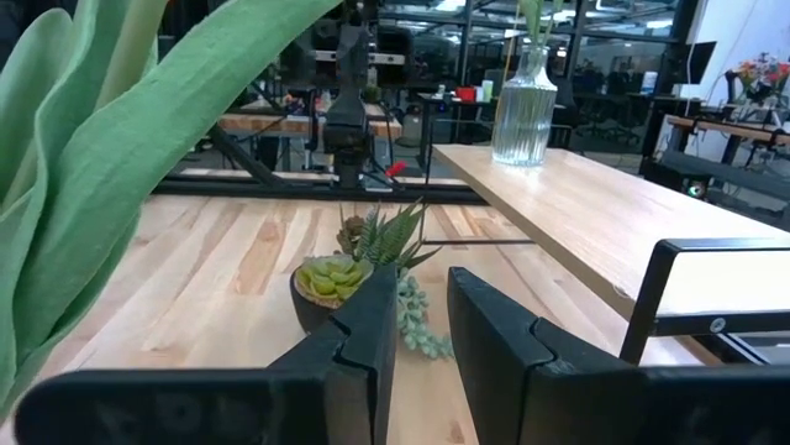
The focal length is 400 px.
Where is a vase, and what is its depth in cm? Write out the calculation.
Location: (525, 109)
Edges: (499, 101), (552, 110)
Span in the image = sqrt((552 - 499)**2 + (110 - 101)**2) = 54 px
True span ~ 5.7 cm
Depth = focal length * true span / span in the image = 400 * 5.7 / 54 = 42.2 cm
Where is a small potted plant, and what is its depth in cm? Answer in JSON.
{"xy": [374, 236], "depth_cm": 36.5}
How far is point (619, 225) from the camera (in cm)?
28.7
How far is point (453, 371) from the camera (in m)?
0.35
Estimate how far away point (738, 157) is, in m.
3.21
